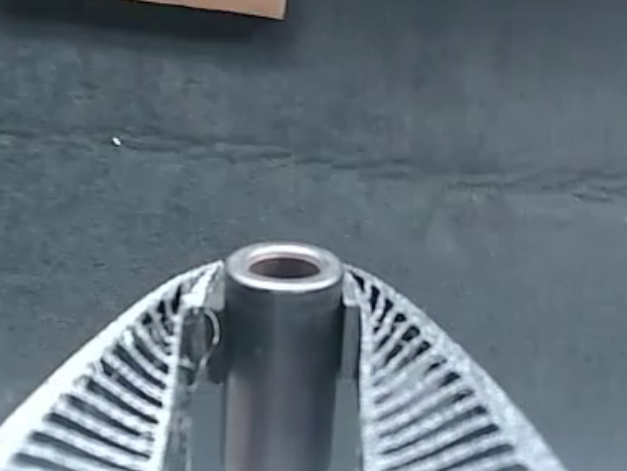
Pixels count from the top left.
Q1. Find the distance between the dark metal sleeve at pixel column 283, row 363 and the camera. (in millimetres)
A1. 121mm

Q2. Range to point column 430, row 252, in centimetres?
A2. 35.2cm

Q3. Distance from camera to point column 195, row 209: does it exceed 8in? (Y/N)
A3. Y

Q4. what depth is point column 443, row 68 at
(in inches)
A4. 15.1in

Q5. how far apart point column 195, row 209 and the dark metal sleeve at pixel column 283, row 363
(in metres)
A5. 0.239m

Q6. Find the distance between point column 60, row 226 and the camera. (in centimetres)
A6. 34.7cm

